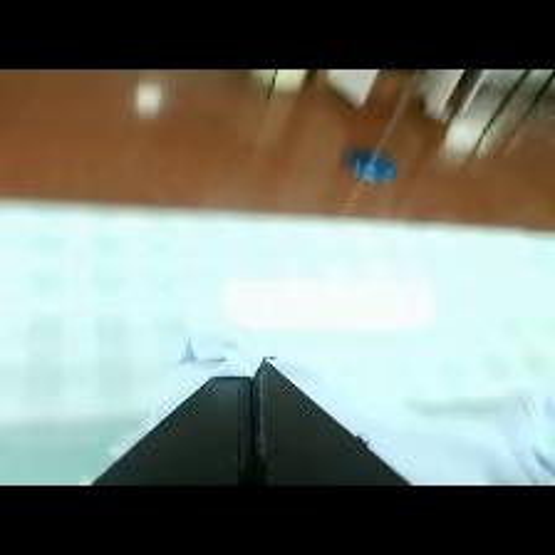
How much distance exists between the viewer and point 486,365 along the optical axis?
2.850ft

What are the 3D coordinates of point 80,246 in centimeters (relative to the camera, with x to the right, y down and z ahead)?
(-24.8, -5.7, 82.9)

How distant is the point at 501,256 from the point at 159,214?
0.613 metres

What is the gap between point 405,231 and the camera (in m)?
1.049

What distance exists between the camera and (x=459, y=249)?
3.464 feet

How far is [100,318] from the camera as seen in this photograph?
74.9 centimetres

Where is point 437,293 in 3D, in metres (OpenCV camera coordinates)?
(0.287, 0.010, 0.956)

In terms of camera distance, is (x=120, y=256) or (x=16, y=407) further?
(x=120, y=256)

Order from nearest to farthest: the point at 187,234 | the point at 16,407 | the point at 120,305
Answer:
1. the point at 16,407
2. the point at 120,305
3. the point at 187,234

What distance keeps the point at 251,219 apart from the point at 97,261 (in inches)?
10.68

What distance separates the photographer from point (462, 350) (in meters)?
0.877

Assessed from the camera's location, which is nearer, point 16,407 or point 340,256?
point 16,407

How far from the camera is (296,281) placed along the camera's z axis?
2.927 feet

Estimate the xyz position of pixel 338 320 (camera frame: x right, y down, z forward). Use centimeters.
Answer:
(11.4, 4.8, 85.6)

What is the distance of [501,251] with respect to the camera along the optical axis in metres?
1.085

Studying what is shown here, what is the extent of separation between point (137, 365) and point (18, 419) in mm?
146

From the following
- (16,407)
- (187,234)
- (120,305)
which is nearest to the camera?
(16,407)

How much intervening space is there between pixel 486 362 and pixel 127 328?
51.8 cm

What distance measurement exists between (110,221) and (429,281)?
51.5 cm

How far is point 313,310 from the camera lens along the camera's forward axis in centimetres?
85.7

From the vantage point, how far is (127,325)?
2.468 ft

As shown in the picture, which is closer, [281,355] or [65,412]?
[65,412]

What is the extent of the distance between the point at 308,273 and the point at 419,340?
19.2cm
